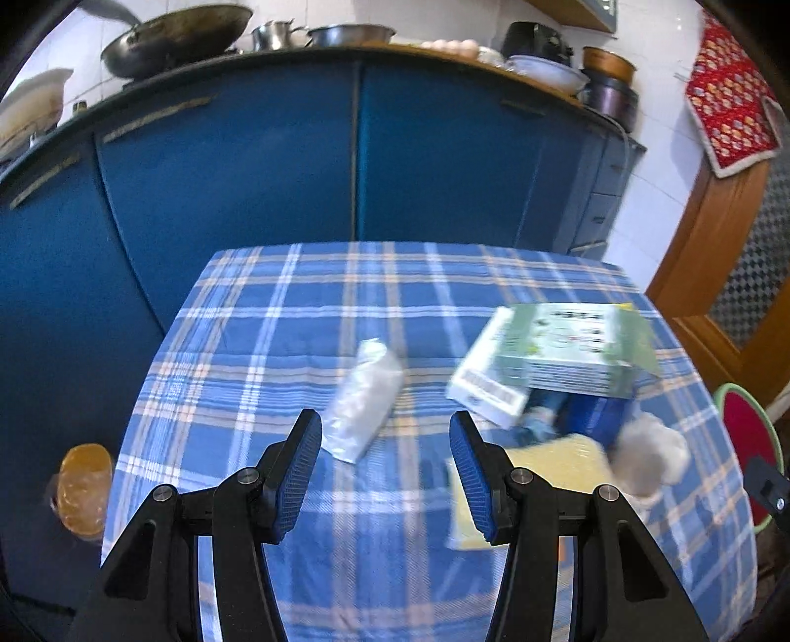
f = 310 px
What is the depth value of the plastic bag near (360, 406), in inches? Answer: Somewhere near 6.3 inches.
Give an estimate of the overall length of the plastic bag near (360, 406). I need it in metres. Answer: Maybe 0.072 metres.
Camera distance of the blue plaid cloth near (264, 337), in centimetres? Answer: 23.1 centimetres from the camera.
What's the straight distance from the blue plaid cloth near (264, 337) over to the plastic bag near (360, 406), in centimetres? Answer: Just about 11.5 centimetres.
